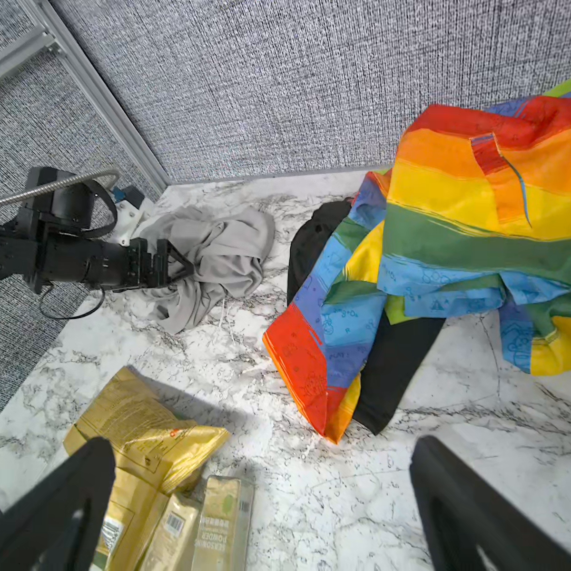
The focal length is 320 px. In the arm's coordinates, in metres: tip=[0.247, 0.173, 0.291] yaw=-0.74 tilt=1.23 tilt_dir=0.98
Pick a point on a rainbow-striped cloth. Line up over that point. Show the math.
Rainbow-striped cloth: pixel (510, 219)
Spot straight below the gripper: (380, 539)
Error right in the image ≈ 0.193 m
Error up in the image ≈ 0.225 m
Image right, in the arm's axes = (cos(yaw), sin(yaw)) = (cos(-0.74), sin(-0.74)) = (0.738, -0.674)
Image up, in the arm's axes = (-sin(yaw), cos(yaw)) = (0.674, 0.738)
Move = error right × image right + error up × image up = 0.193 × (0.738, -0.674) + 0.225 × (0.674, 0.738) = (0.294, 0.036) m
Target = tip + move = (0.247, 0.173) + (0.294, 0.036) = (0.541, 0.209) m
Length of the move = √(0.294² + 0.036²) = 0.296 m
Lined up already (within 0.02 m)? 0.296 ≥ 0.02, so no
